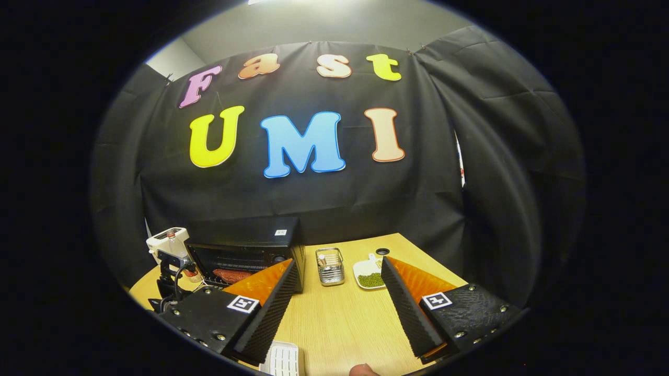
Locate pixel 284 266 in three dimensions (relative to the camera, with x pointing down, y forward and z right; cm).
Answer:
(7.4, 12.7, -4.5)

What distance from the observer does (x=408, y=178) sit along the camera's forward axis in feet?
2.33

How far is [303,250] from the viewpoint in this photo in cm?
56.5

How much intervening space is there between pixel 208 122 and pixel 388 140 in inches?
34.71

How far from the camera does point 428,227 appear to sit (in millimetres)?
693

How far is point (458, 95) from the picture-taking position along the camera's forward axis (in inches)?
21.74

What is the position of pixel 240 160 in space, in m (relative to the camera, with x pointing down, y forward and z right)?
(-0.152, 0.626, -0.413)

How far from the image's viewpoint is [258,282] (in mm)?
93

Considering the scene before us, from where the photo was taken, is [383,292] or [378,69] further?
[378,69]

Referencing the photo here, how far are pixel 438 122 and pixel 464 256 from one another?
80.2 cm

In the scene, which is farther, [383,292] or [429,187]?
[429,187]

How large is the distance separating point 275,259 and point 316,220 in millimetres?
343

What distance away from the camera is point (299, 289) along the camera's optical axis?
372mm

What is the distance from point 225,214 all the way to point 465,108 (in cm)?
129.1

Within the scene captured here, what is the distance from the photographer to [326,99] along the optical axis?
2.164ft

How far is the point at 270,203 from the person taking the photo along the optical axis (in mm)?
656

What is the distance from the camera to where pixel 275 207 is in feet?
2.16

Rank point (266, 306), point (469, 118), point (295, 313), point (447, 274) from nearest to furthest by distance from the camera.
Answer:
point (266, 306)
point (295, 313)
point (447, 274)
point (469, 118)

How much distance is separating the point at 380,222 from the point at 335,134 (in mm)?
474

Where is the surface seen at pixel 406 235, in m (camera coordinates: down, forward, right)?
(0.232, 0.716, 0.329)

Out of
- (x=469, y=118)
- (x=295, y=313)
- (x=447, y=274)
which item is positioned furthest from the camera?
(x=469, y=118)

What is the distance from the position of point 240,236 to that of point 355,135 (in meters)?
0.61

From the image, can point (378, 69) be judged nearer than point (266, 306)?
No
